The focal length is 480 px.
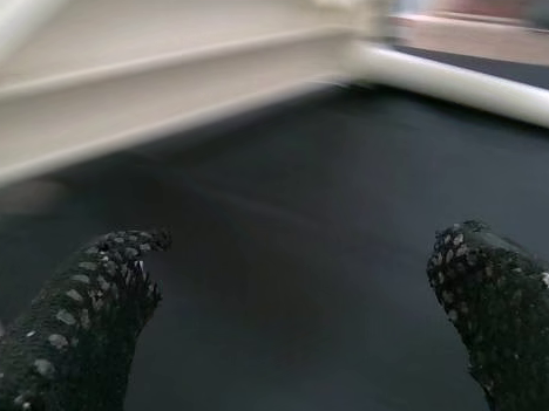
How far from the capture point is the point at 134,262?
0.088 metres

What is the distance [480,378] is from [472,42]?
0.893 m

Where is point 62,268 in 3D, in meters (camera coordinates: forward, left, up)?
(0.079, 0.036, -0.011)

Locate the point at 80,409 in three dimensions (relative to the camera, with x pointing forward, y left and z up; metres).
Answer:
(0.063, 0.026, -0.028)

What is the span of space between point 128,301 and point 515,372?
2.52 inches

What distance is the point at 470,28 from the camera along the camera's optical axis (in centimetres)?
88.3

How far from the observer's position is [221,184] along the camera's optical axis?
0.336 metres

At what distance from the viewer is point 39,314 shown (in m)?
0.066

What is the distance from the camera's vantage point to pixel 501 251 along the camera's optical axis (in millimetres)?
81

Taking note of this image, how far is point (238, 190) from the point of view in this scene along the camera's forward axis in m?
0.332

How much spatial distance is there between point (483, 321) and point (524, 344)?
0.034ft

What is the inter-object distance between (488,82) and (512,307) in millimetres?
459

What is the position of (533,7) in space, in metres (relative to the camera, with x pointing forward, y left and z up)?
(0.904, -0.475, 0.364)

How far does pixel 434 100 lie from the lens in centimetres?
52.0

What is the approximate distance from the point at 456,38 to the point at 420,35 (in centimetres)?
6.2

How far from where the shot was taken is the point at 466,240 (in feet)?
0.294

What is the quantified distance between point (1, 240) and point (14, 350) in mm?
233

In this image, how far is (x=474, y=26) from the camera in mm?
903
